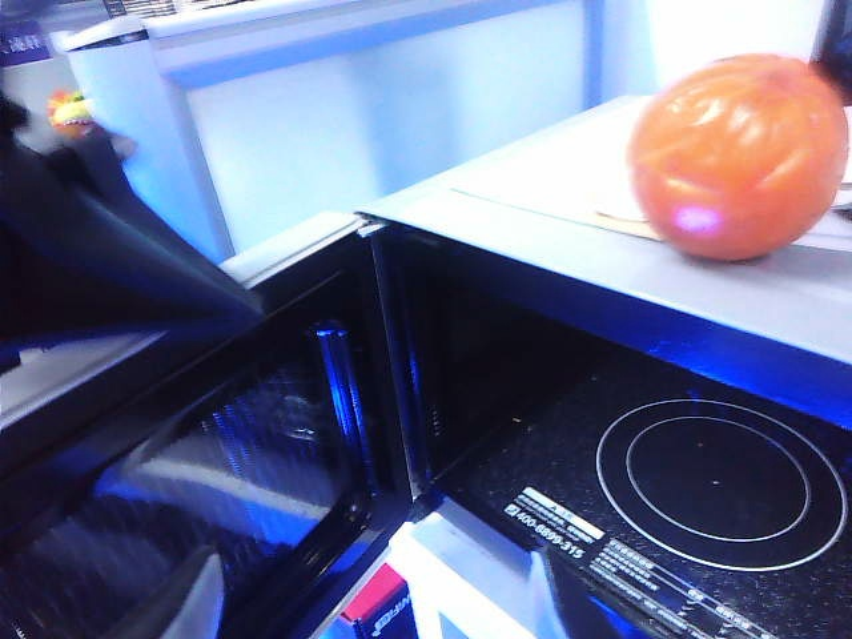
How far am I from the black hob at (687, 493), measured at the fingertips?
Answer: 38.3 centimeters
